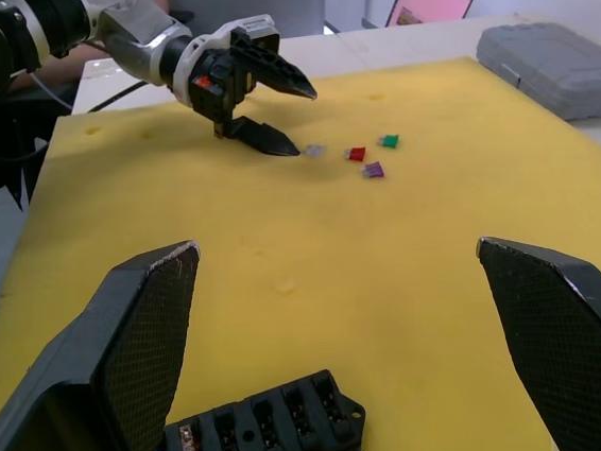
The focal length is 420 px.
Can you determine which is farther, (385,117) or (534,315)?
(385,117)

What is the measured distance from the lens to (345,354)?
24.0 centimetres

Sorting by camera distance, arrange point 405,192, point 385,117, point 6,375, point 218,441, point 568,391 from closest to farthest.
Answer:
point 568,391
point 218,441
point 6,375
point 405,192
point 385,117

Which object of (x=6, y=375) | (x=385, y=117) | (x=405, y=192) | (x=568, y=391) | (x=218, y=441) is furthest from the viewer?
(x=385, y=117)

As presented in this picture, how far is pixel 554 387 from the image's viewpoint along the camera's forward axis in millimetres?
76

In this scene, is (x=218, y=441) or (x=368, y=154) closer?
(x=218, y=441)

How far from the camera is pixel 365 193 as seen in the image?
0.350 metres

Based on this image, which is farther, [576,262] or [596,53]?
[596,53]

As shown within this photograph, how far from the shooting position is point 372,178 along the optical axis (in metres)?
0.366

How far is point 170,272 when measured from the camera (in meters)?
0.084

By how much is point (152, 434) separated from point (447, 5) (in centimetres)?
133.3

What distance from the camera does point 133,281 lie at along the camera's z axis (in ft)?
0.237

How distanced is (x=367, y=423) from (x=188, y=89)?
30.4 centimetres

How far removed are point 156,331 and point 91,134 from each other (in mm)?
420

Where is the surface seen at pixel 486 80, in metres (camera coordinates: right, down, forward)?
(0.230, -0.179, 0.513)

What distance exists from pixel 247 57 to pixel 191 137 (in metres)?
0.109

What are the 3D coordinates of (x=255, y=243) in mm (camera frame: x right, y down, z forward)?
(-33, 13, 309)

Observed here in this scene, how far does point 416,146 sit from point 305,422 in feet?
0.951

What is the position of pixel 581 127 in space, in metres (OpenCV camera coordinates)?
(0.328, -0.114, 0.486)

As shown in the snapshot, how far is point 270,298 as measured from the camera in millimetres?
272

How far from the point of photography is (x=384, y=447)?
20.6cm

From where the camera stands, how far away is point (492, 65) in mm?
588

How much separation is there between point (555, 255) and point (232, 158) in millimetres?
336
